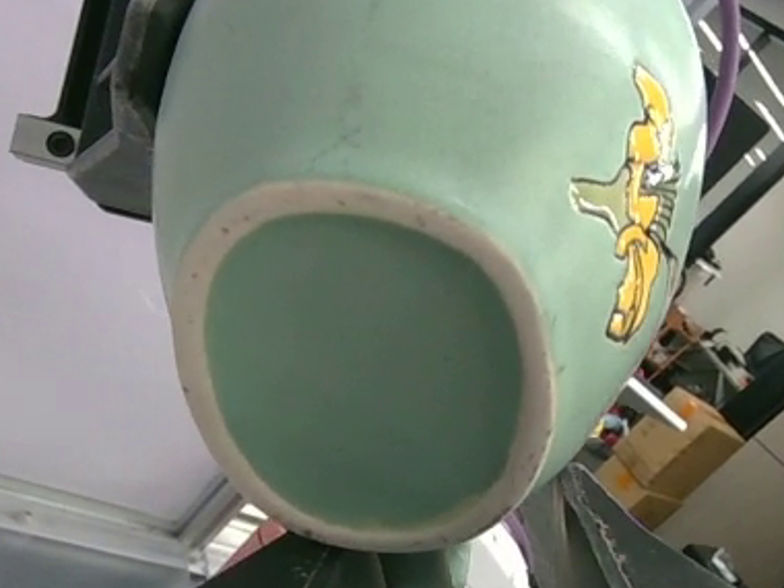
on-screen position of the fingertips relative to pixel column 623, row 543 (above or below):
above
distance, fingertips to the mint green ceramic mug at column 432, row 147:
0.084 meters
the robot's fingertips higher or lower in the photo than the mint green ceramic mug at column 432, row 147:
lower
